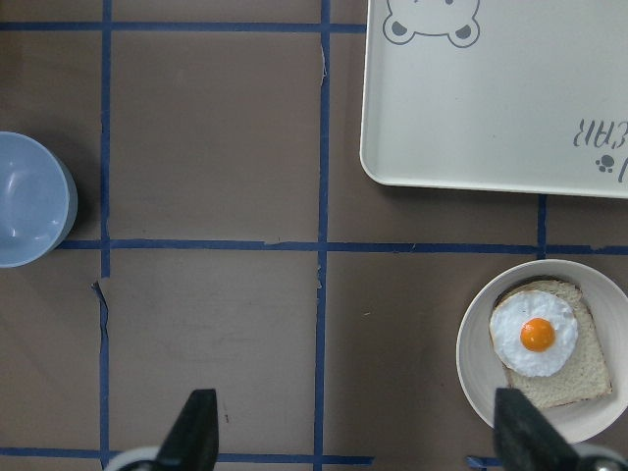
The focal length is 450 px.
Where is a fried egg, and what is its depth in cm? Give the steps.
Pixel: (533, 324)
Edges: (491, 333), (577, 333)
Size in the image = 577 − 491 = 86 px
Actual size ≈ 9.0 cm
Depth = focal length × actual size / size in the image = 450 × 9.0 / 86 = 47.1 cm
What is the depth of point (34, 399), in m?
0.510
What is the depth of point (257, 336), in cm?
50.7
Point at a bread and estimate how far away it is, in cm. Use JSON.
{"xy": [583, 378], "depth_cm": 48.3}
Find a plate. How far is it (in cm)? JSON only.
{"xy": [583, 419], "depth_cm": 48.7}
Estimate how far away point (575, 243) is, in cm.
50.1
